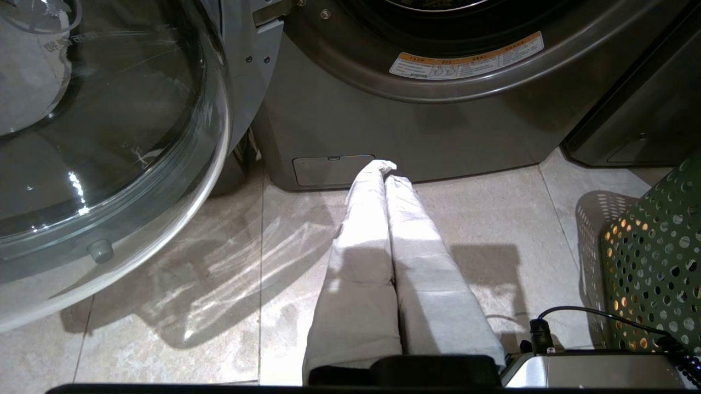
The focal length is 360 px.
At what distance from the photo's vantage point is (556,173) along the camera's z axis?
0.814m

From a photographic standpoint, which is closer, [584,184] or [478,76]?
[478,76]

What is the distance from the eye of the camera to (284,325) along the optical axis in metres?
0.667

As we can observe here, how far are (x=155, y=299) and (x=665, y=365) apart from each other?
82.7cm

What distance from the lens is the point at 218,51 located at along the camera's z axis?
28.9 cm

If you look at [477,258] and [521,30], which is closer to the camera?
[521,30]

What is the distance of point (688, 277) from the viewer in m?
0.493

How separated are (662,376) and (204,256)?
76.0 centimetres

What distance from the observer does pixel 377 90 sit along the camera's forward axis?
1.724 feet

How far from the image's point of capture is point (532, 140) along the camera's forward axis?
2.266 feet

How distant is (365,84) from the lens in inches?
20.32

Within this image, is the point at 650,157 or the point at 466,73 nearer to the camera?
the point at 466,73

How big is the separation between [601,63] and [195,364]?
33.00 inches

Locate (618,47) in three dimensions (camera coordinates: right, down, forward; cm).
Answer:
(39.1, -22.6, 51.5)

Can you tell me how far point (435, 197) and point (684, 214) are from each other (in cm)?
40.7

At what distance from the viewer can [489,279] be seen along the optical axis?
0.709 m

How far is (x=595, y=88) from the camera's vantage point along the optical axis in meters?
0.592

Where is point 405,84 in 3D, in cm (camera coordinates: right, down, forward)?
(8.2, -17.6, 53.3)

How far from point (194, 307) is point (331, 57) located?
20.61 inches

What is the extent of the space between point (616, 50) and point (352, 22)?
39.4 centimetres

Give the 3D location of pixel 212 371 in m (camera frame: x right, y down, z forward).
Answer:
(-0.246, 0.303, 0.629)
